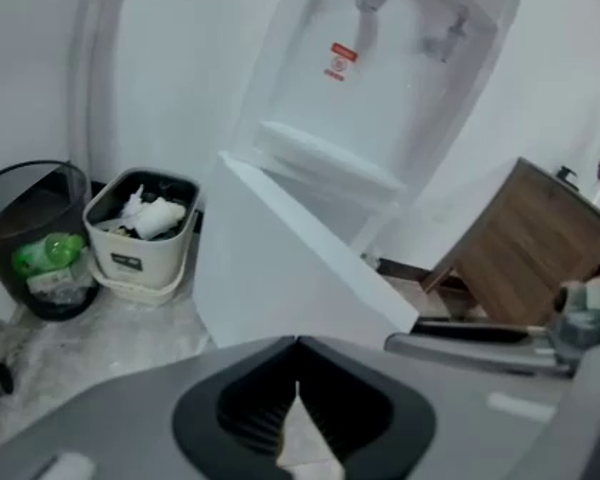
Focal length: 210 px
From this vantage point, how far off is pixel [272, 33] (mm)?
About 173 millimeters
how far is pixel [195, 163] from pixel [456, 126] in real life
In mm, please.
About 541 millimeters
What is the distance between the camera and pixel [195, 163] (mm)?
About 483 millimeters
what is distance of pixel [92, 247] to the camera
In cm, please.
About 29.7 centimeters
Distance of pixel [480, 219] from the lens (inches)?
About 30.8 inches
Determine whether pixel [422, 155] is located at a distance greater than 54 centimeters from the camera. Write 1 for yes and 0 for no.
0
